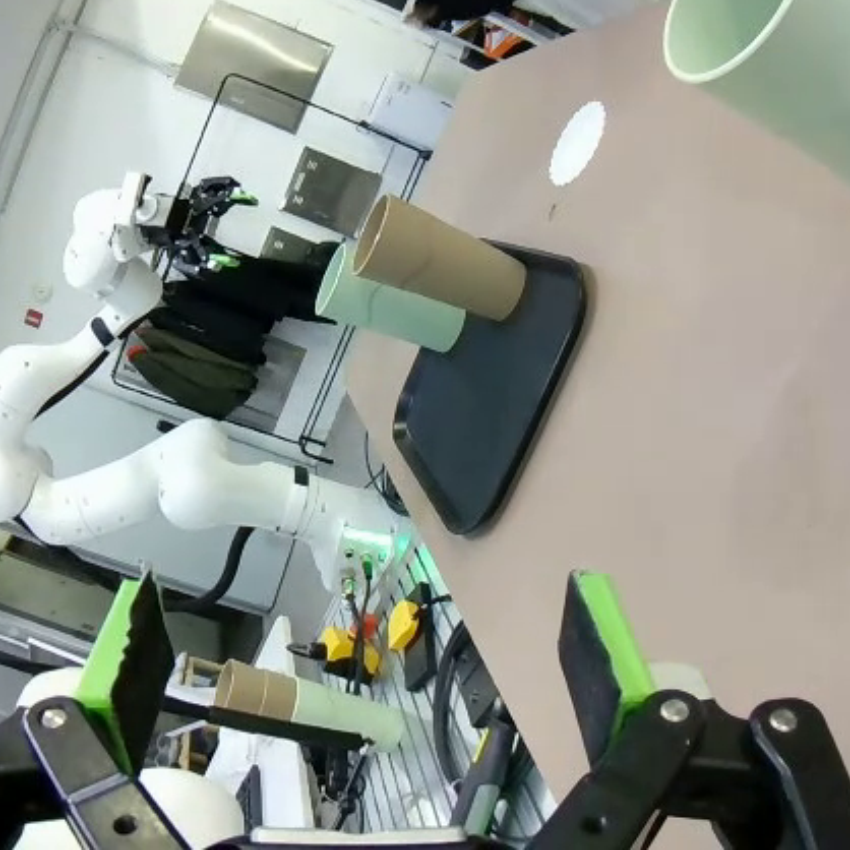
Working rightmost-first in the camera view, which should be grasped before the other, the tan cup at (411, 251) or the mint cup at (777, 27)?
the mint cup
Would pushing the mint cup at (777, 27) to the right, as seen from the camera, move it toward the tan cup at (411, 251)?
no
Which way should the camera pan to push the bare white scalloped coaster at (578, 143) out of the frame as quickly as possible: right or left?
left
At a constant speed, which of the mint cup at (777, 27) or the tan cup at (411, 251) would the camera reach sooner if heading straight for it?
the mint cup
